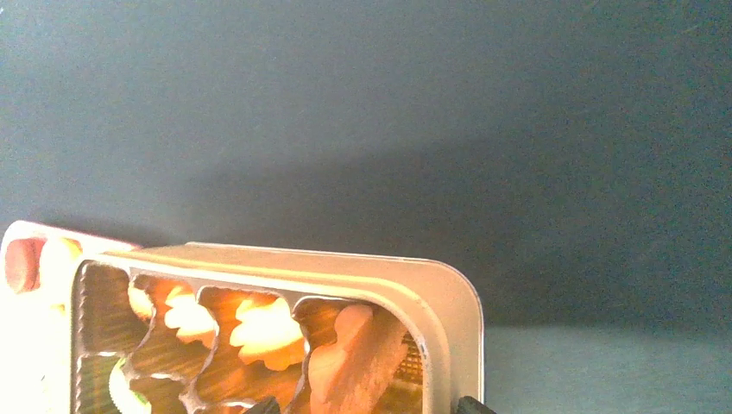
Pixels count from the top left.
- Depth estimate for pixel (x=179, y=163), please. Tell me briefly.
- Looks like 22.4 centimetres.
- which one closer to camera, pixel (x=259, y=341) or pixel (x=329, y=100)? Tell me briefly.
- The nearer one is pixel (x=259, y=341).
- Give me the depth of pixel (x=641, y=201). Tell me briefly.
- Estimated at 11.3 centimetres.
